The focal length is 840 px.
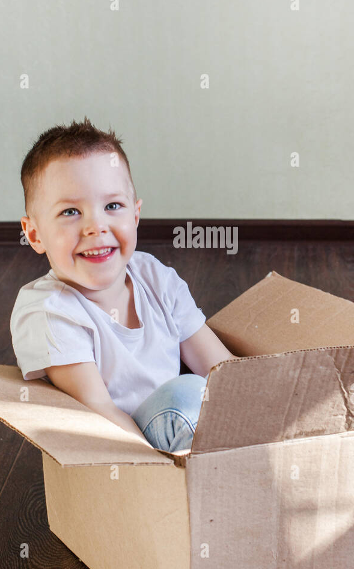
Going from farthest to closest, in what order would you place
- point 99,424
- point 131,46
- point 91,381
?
1. point 131,46
2. point 91,381
3. point 99,424

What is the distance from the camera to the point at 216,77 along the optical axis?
2.27 metres

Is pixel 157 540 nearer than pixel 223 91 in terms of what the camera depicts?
Yes

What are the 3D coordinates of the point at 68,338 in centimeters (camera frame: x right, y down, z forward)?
(-14, 7, 106)

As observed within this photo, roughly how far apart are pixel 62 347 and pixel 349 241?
150 centimetres

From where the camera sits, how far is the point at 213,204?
239 cm

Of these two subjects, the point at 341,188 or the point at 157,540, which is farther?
the point at 341,188

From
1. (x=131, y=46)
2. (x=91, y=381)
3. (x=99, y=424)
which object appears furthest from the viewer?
(x=131, y=46)

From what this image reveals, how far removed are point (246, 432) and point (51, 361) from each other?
29cm

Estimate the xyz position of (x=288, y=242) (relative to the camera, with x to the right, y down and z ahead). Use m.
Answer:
(0.32, -0.12, 2.40)

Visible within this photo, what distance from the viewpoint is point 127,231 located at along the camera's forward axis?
1127 millimetres

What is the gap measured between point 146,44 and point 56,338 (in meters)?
1.41

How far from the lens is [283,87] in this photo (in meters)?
2.27

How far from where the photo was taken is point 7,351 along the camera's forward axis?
5.92 ft

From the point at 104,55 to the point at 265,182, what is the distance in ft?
1.87

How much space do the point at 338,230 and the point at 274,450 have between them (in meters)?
1.57

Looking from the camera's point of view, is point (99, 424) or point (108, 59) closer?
point (99, 424)

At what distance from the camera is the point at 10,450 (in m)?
1.44

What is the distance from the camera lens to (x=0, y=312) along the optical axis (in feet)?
6.57

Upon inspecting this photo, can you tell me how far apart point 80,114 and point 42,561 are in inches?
56.7

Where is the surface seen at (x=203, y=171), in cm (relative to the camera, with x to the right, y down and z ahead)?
(8, -32, 237)

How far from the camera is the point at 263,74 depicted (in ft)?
7.43

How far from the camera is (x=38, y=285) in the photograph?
45.0 inches
